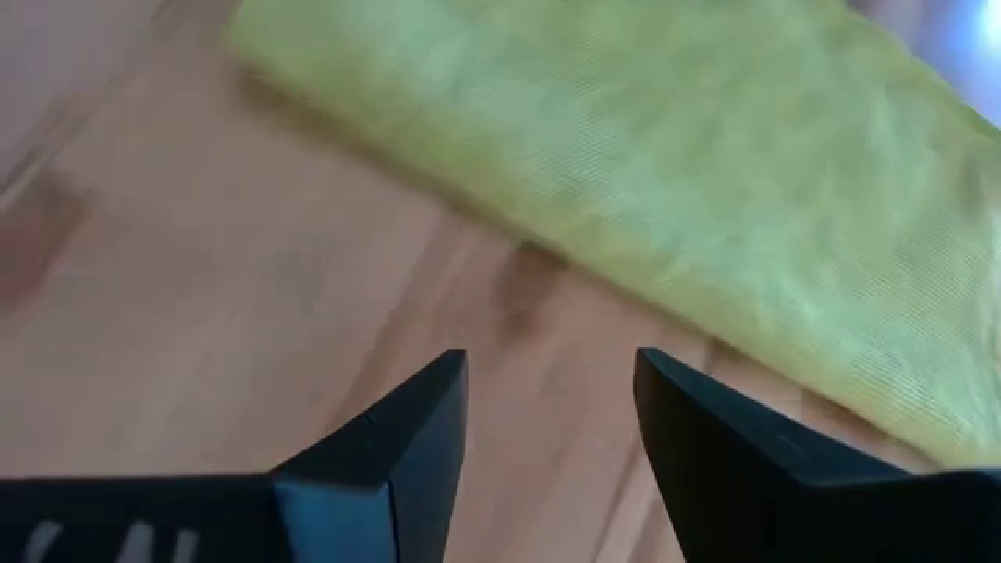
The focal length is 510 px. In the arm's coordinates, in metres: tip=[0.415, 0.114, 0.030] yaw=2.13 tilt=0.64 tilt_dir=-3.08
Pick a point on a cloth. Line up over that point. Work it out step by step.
Cloth: pixel (724, 146)
Where the gripper would land: (498, 372)
Error right in the image ≈ 0.084 m
Error up in the image ≈ 0.081 m
Image right, in the arm's axes = (cos(yaw), sin(yaw)) = (cos(2.13), sin(2.13)) = (-0.531, 0.848)
Image up, in the arm's axes = (-sin(yaw), cos(yaw)) = (-0.848, -0.531)
Move = error right × image right + error up × image up = 0.084 × (-0.531, 0.848) + 0.081 × (-0.848, -0.531) = (-0.113, 0.028) m
New position = tip + move = (0.415, 0.114) + (-0.113, 0.028) = (0.302, 0.142) m
Distance to move = √((-0.113)² + 0.028²) = 0.116 m
Already lined up (within 0.02 m)? 0.116 ≥ 0.02, so no
